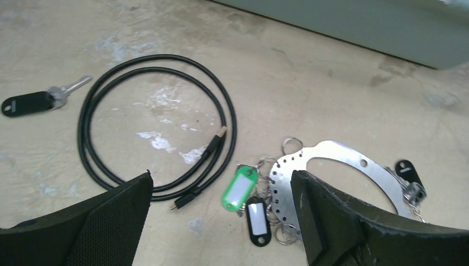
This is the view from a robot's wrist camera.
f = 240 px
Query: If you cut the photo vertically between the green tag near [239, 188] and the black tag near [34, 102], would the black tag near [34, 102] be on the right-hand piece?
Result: no
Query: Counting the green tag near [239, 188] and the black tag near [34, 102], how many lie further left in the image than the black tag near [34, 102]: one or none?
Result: none
